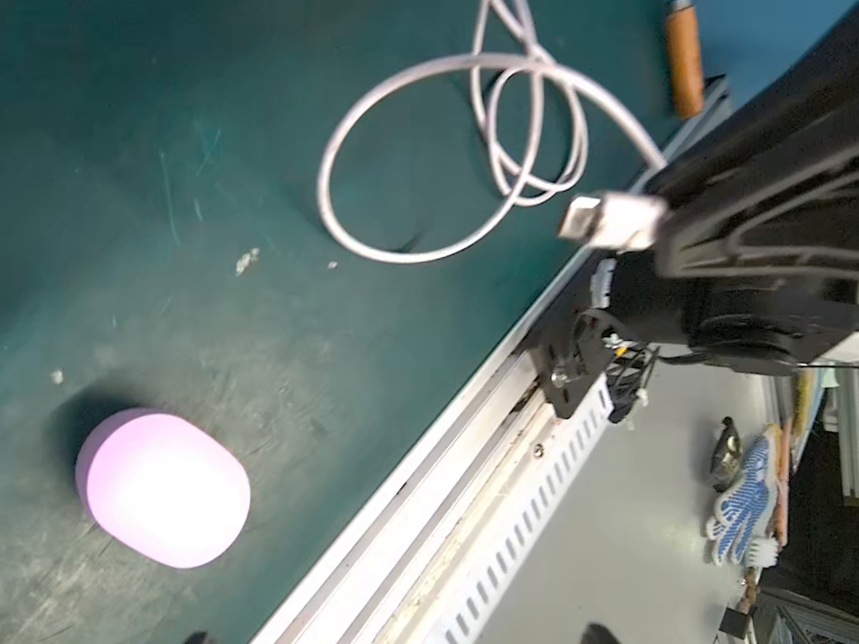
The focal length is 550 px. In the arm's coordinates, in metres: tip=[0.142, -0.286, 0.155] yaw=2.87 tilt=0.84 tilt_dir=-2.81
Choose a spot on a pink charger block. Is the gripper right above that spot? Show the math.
Pink charger block: at (165, 489)
Spot straight below the gripper: (155, 481)
Gap right in the image ~ 0.003 m
Gap up in the image ~ -0.002 m
Image right, in the arm's axes = (cos(yaw), sin(yaw)) = (cos(2.87), sin(2.87)) = (-0.963, 0.268)
Image up, in the arm's axes = (-sin(yaw), cos(yaw)) = (-0.268, -0.963)
Move = gap right * image right + gap up * image up = 0.003 * (-0.963, 0.268) + (-0.002) * (-0.268, -0.963) = (-0.002, 0.003) m
Target = tip + move = (0.142, -0.286) + (-0.002, 0.003) = (0.140, -0.283) m
Length of the move = sqrt((-0.002)**2 + 0.003**2) = 0.004 m
Lined up (within 0.02 m)? 0.004 < 0.02, so yes
